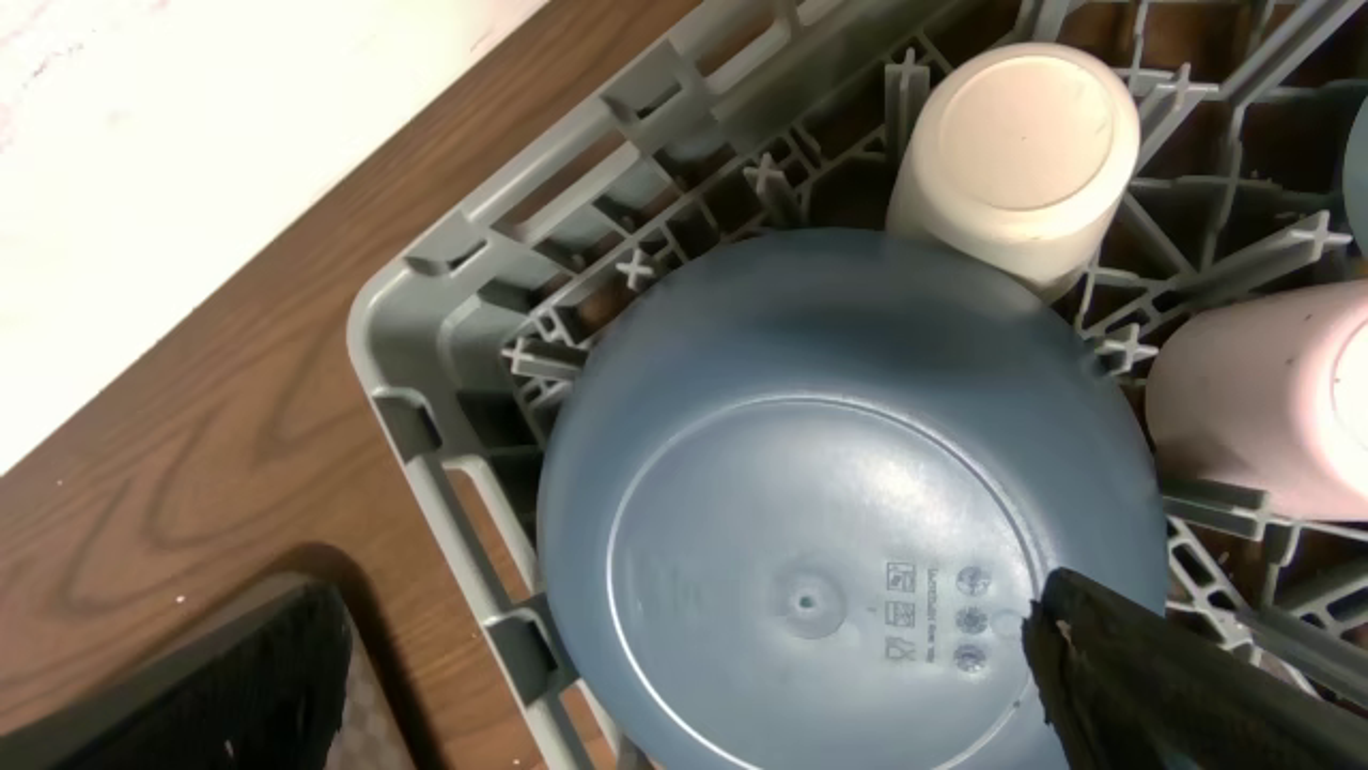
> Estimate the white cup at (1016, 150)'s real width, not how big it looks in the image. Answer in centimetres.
5.6 cm
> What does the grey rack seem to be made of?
The grey rack seems to be made of plastic.
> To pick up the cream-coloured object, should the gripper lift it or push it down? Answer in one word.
Lift
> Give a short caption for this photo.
Bowl and cups in a dish rack
